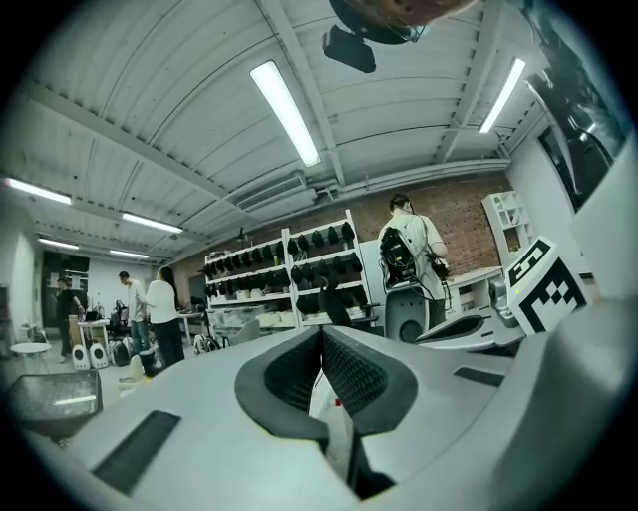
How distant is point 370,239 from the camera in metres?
2.586

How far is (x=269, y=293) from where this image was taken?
242.1 centimetres

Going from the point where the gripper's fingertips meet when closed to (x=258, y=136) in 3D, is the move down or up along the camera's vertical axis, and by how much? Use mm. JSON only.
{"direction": "up", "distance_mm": 1517}

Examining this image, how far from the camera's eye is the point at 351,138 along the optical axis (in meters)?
1.820

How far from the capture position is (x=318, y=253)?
8.731ft

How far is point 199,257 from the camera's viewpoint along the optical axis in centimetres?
364.2

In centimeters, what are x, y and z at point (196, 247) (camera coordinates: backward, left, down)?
(-373.5, 357.8, -17.0)

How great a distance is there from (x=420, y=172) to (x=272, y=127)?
2326mm

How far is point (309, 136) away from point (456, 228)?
2830 millimetres

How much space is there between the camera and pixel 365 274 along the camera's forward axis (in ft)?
6.278

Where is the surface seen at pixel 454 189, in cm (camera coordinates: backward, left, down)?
(-222.3, -264.0, -124.3)

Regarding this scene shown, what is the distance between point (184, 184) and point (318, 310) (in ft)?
9.647

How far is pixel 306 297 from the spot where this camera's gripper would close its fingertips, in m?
2.047

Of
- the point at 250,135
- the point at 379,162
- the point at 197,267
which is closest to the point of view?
the point at 250,135

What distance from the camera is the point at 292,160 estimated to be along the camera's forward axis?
2072mm

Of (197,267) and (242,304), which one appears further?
(197,267)

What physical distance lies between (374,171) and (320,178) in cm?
103.1

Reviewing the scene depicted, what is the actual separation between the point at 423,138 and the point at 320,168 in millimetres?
1788

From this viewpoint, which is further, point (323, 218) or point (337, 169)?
point (323, 218)

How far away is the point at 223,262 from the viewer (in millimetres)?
2607

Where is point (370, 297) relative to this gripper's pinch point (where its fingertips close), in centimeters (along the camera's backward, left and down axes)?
(-173.7, -65.9, 53.0)

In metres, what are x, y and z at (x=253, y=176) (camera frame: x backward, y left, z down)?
(-2.230, 1.074, -1.270)

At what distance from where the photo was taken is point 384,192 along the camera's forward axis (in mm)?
2608

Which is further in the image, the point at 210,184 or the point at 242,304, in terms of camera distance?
the point at 242,304

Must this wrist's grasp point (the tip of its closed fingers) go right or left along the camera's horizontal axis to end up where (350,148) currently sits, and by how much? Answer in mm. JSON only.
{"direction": "right", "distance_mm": 471}

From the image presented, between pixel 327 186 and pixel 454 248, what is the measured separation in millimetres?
2515

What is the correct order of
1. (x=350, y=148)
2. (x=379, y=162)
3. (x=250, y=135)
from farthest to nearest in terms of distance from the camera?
(x=379, y=162) → (x=350, y=148) → (x=250, y=135)
